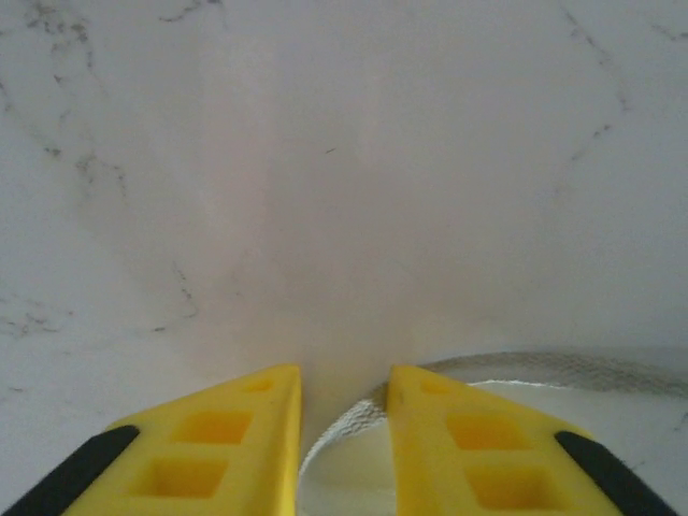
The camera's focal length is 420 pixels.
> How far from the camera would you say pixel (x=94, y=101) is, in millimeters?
~93 mm
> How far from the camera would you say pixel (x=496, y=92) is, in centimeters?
~8.6 cm
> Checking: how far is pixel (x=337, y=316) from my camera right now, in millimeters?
~92 mm
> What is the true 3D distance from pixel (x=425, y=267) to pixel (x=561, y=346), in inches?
~1.3 in
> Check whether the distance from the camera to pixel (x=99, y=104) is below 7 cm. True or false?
false
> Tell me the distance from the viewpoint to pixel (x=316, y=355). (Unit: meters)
~0.094 m
